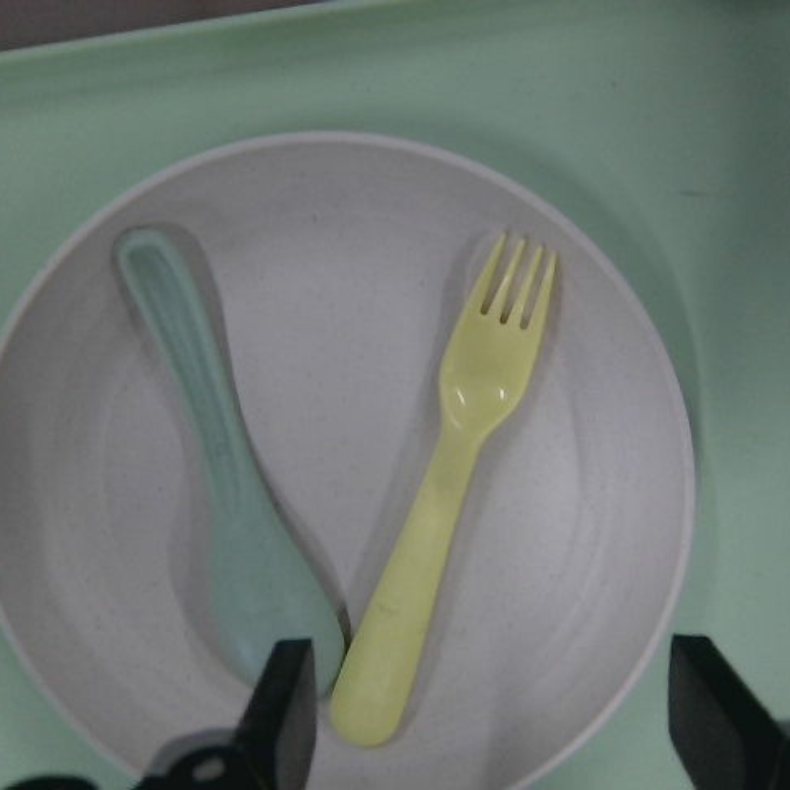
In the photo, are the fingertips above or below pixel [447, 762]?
above
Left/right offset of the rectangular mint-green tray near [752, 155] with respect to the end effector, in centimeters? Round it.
right: 8 centimeters
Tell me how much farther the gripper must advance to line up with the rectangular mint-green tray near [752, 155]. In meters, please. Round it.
0.07 meters
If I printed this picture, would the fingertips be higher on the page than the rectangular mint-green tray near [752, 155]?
no
